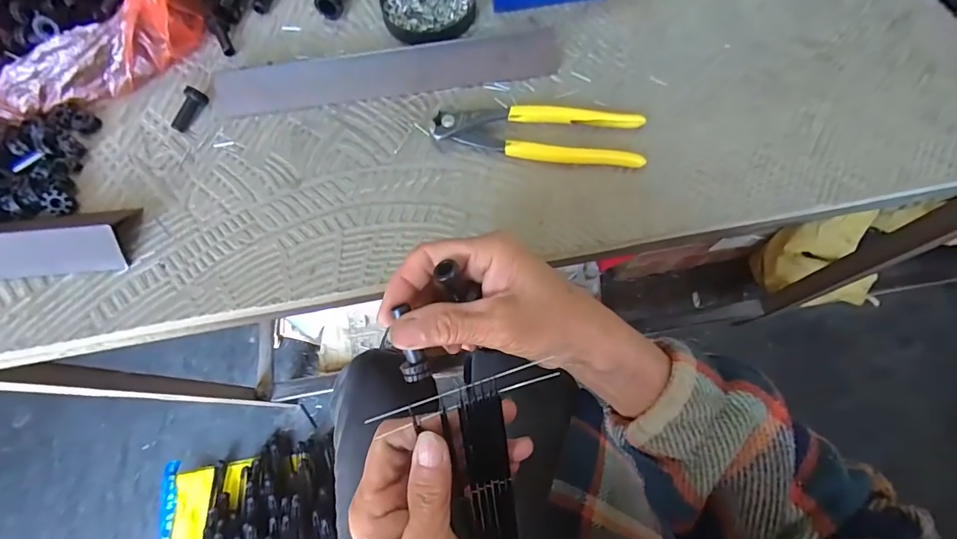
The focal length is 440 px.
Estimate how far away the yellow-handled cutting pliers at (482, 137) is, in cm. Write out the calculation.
Opposite edges: (434, 139), (642, 155)
True span across the line of sight ~ 16.4 cm
Span in pixels = sqrt((642 - 434)**2 + (155 - 139)**2) = 209 px
Depth = focal length * true span / span in pixels = 440 * 16.4 / 209 = 34.5 cm
